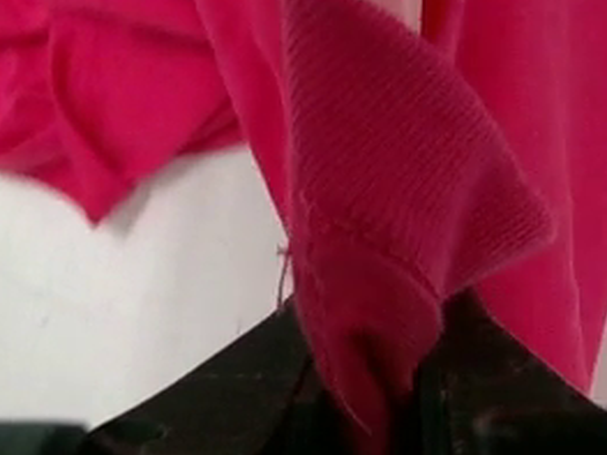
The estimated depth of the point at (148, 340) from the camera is 39.1cm.
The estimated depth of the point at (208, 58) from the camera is 33.8cm.
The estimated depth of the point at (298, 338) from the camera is 10.1cm.
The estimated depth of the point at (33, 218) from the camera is 41.2cm.
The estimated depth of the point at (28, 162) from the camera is 39.8cm.
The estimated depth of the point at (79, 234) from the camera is 40.1cm.
